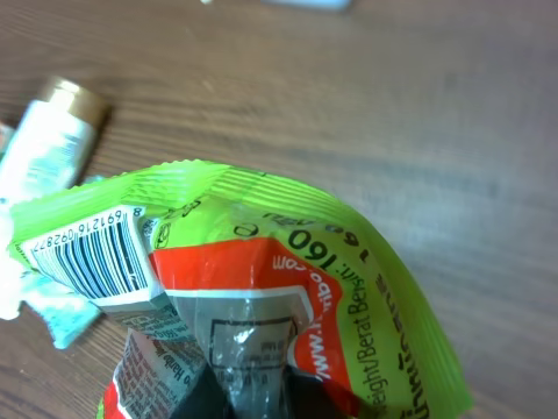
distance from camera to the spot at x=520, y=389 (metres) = 0.223
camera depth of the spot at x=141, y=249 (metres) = 0.089
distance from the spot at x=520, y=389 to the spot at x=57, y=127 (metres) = 0.366
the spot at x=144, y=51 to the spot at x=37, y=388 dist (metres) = 0.308
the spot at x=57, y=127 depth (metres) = 0.293
